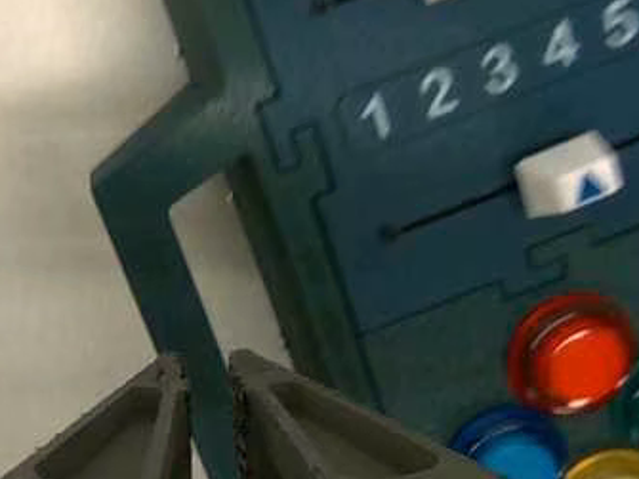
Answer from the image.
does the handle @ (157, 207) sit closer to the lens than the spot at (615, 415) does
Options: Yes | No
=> Yes
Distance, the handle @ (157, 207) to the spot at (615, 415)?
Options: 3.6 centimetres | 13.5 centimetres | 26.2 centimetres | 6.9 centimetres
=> 13.5 centimetres
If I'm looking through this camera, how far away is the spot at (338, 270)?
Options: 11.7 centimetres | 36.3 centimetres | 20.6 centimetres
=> 20.6 centimetres
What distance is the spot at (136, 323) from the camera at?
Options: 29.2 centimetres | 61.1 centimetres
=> 29.2 centimetres
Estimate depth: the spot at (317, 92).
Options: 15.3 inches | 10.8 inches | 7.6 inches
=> 7.6 inches
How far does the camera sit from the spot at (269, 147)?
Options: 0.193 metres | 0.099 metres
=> 0.193 metres
